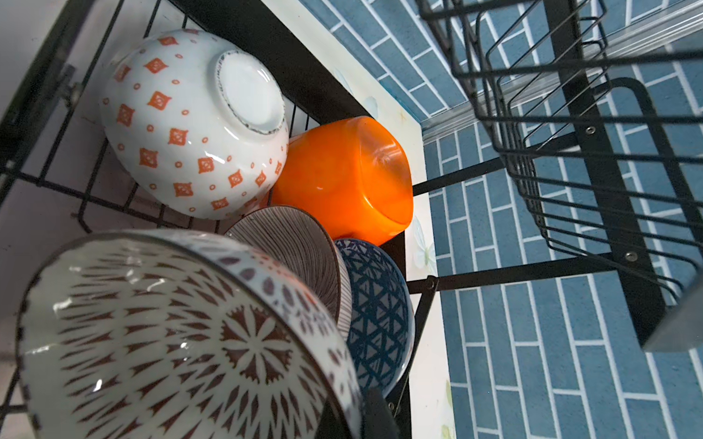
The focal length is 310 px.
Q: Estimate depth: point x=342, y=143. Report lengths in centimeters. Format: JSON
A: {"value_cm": 23.4}
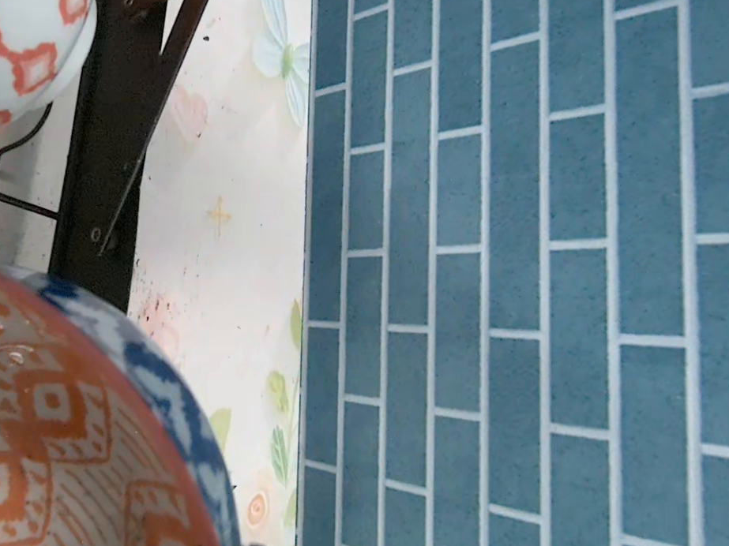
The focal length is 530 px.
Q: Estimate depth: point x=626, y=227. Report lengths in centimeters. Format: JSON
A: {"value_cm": 42.9}
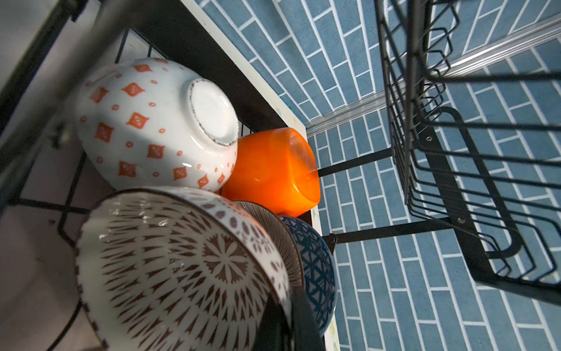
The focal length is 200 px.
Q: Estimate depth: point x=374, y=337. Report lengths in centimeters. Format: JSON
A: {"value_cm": 48.5}
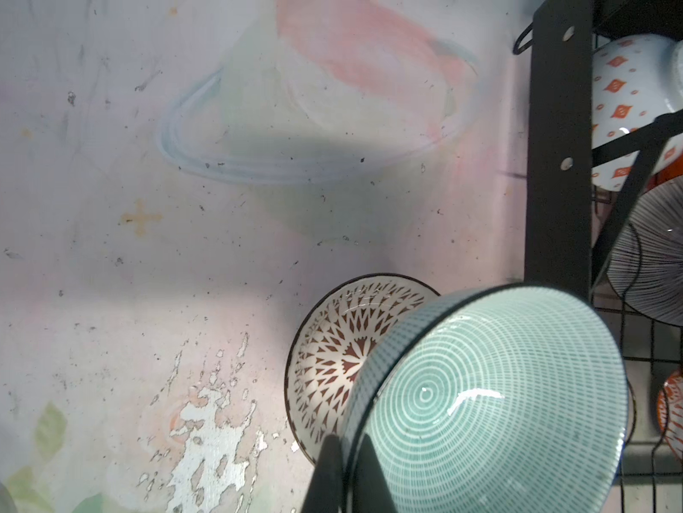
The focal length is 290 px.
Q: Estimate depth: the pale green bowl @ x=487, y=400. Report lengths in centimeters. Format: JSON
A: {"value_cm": 13.1}
